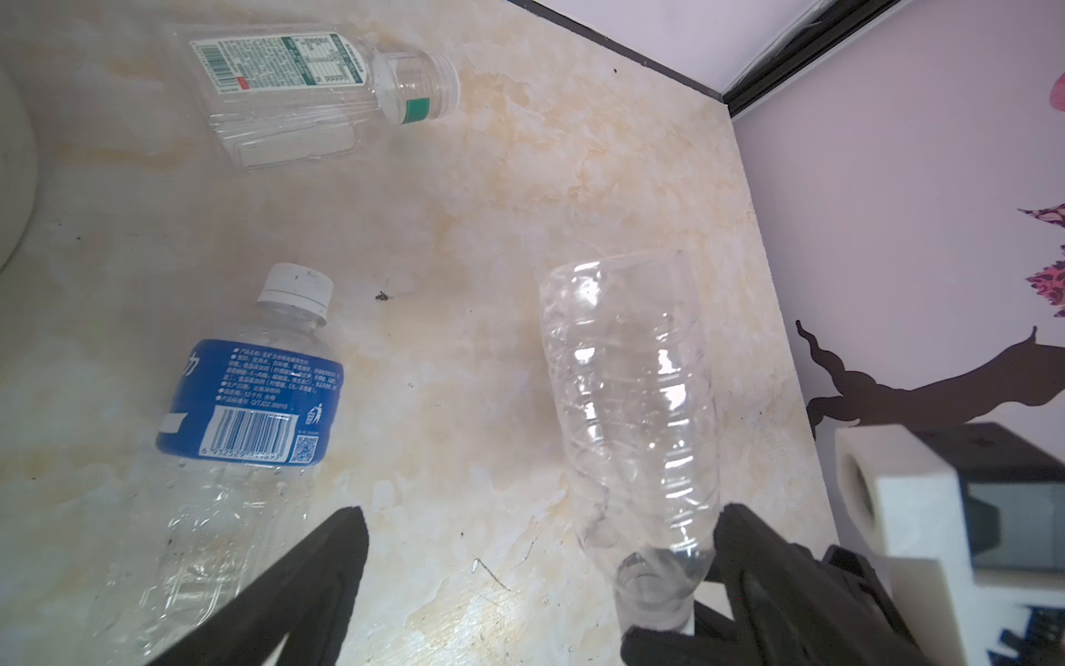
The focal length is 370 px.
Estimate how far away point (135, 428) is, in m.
0.179
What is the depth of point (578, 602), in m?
0.286
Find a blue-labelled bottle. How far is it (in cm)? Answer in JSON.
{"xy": [254, 404], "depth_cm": 15.5}
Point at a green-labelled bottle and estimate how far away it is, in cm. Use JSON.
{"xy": [311, 75], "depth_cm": 19.9}
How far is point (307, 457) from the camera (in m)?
0.169
